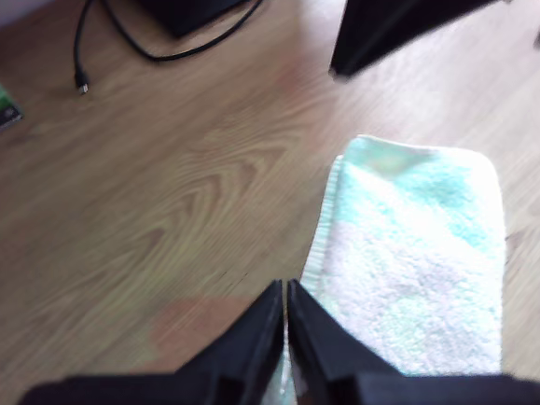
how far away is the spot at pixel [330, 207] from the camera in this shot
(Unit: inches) 12.6 inches or so.
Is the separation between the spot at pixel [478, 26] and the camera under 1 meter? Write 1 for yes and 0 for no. 1
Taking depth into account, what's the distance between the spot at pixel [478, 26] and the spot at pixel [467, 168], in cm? Straight line: 17.8 centimeters.
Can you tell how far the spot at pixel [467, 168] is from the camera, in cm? Roughly 32.4 centimeters.
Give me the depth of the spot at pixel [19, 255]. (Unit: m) I'd say 0.315 meters.
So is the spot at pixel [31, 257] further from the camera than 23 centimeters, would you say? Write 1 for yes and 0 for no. 1
